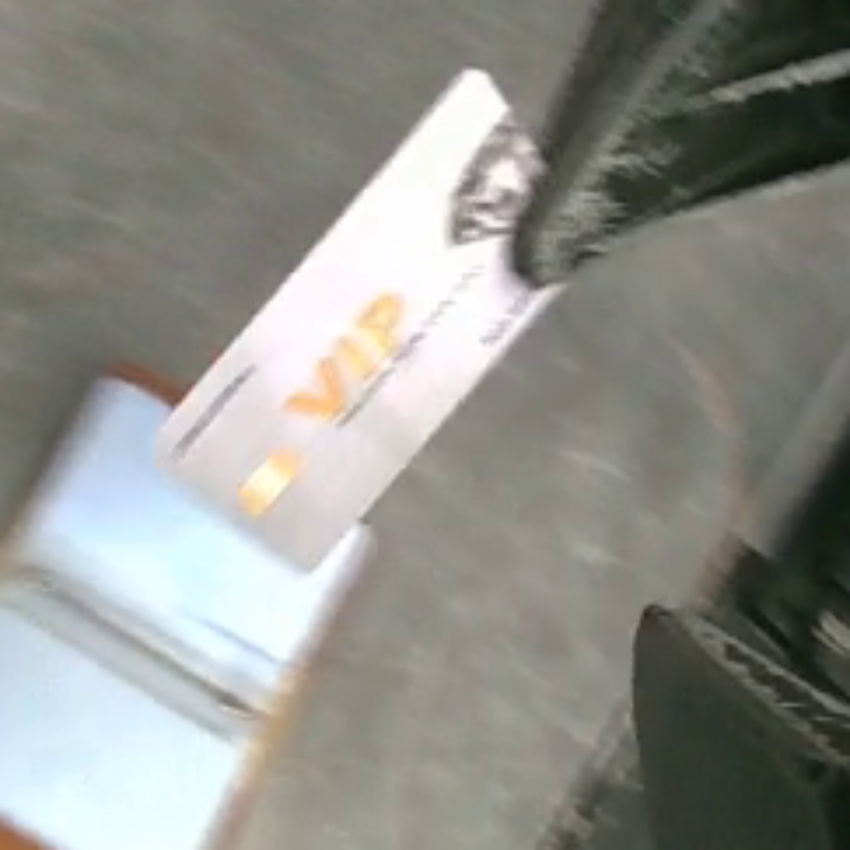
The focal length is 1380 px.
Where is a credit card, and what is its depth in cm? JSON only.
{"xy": [355, 330], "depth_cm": 23.5}
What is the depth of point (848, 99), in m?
0.259
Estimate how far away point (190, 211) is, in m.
0.485
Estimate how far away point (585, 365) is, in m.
0.536
